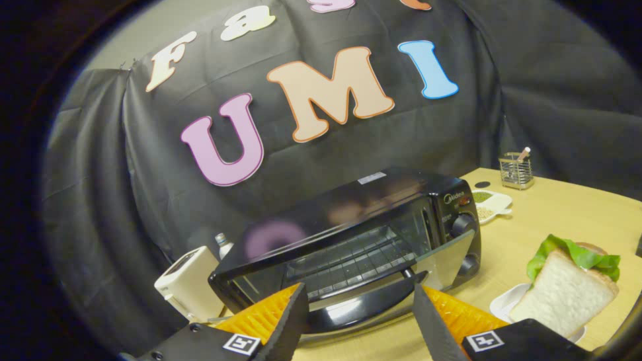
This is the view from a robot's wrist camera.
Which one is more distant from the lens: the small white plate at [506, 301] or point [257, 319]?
The small white plate at [506, 301]
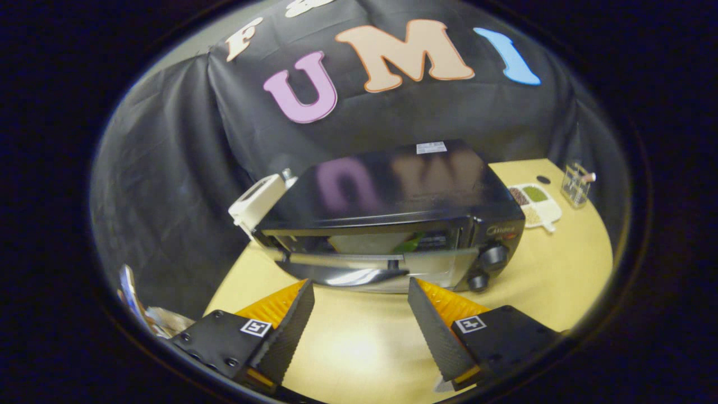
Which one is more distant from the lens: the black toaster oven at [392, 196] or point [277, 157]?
Point [277, 157]
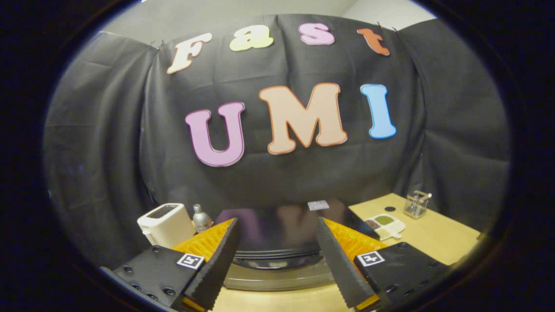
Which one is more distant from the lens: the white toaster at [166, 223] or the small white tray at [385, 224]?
The small white tray
